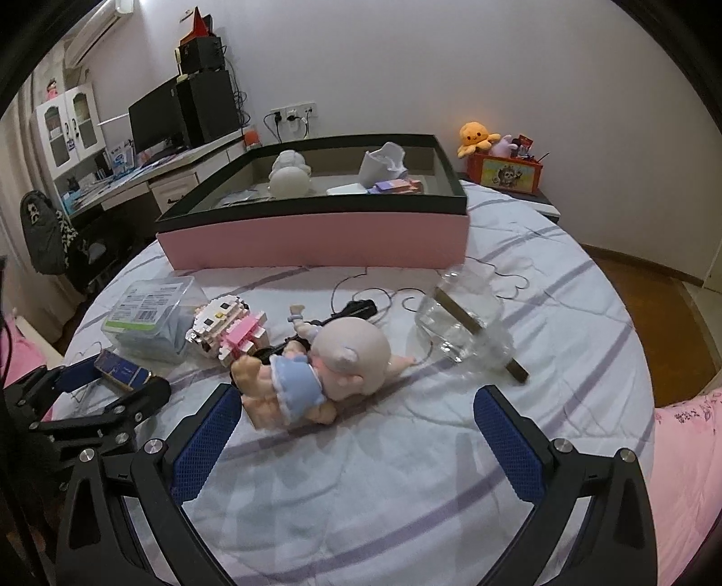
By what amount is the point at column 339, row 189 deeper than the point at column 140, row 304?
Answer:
3.8 inches, approximately.
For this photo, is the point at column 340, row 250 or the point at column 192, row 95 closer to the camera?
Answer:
The point at column 340, row 250 sits closer.
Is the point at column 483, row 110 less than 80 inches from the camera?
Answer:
yes
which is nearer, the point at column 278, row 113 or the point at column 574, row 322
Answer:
That would be the point at column 574, row 322.
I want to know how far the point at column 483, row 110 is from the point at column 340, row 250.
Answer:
I'd say 49.9 inches.
